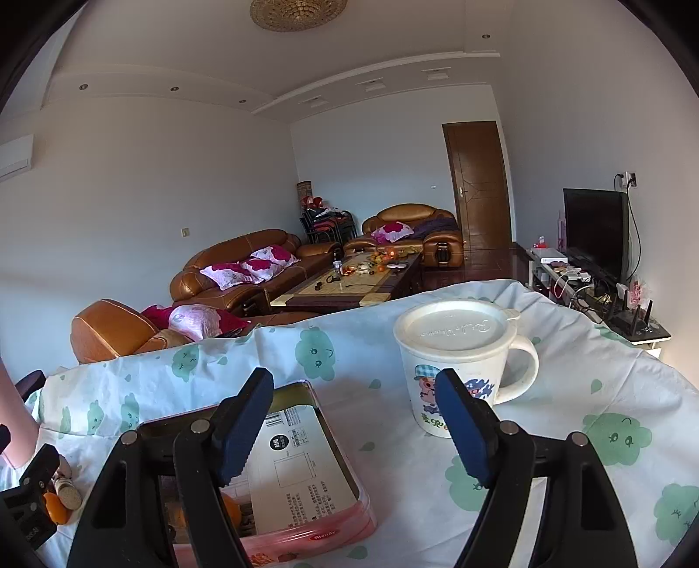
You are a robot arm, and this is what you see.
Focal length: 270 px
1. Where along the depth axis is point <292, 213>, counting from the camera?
About 4.23 m from the camera.
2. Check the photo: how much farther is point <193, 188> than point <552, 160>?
It's 0.62 m farther away.
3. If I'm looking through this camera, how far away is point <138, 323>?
About 0.98 m from the camera.
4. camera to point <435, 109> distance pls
Looks like 3.31 m.
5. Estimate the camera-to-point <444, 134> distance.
Point <444, 134> sits about 3.45 m away.
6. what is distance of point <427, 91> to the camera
It's about 3.22 m away.
